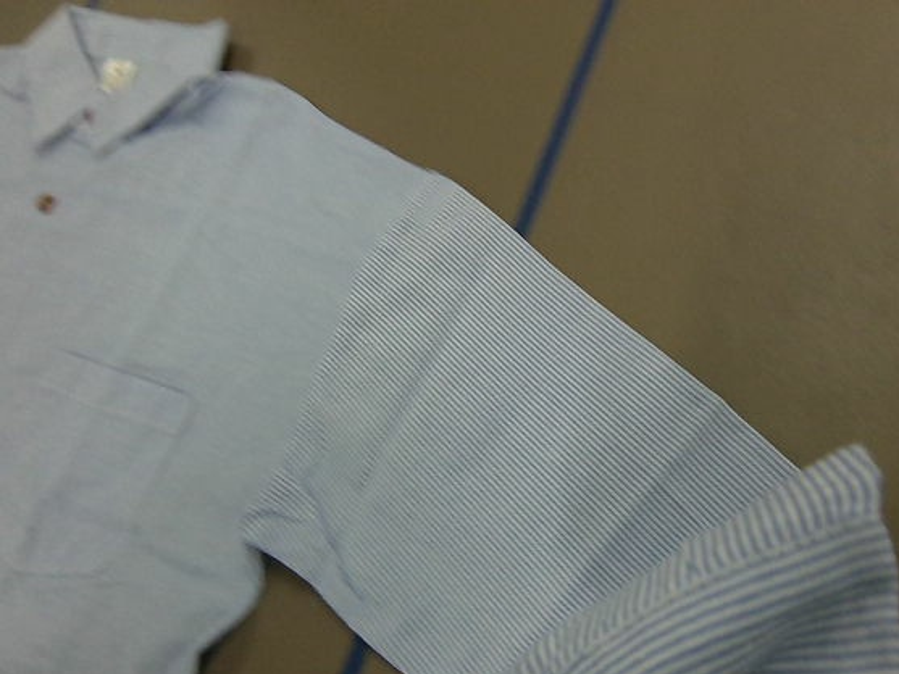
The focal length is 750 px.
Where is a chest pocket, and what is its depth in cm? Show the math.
Position in the image: (84, 452)
Endpoints: (27, 571), (118, 370)
Apparent size = √((118 - 27)² + (571 - 370)²) = 221 px
Real size ≈ 11.7 cm
Distance from the camera = focal length · real size / apparent size = 750 · 11.7 / 221 = 39.7 cm
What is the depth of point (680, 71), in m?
0.409
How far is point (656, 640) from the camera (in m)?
0.162
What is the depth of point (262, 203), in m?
0.447
